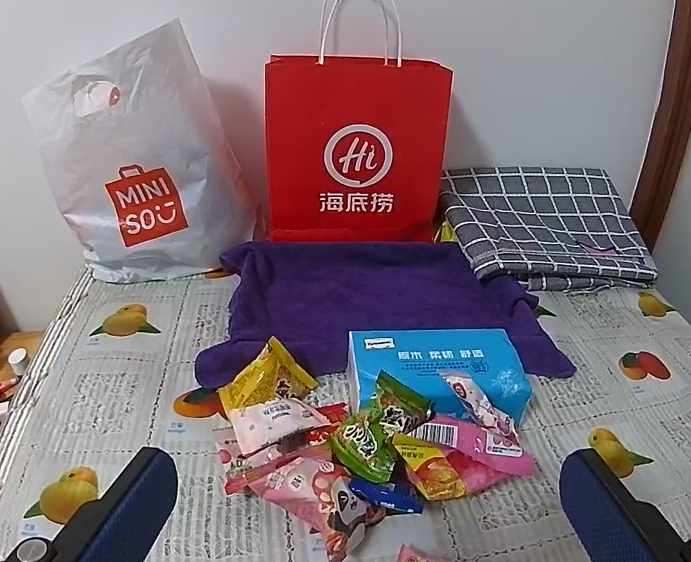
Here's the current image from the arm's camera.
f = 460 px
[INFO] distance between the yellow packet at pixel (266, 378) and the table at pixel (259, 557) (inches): 6
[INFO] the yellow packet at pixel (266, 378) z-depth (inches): 15
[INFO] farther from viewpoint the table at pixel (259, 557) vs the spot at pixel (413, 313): spot at pixel (413, 313)
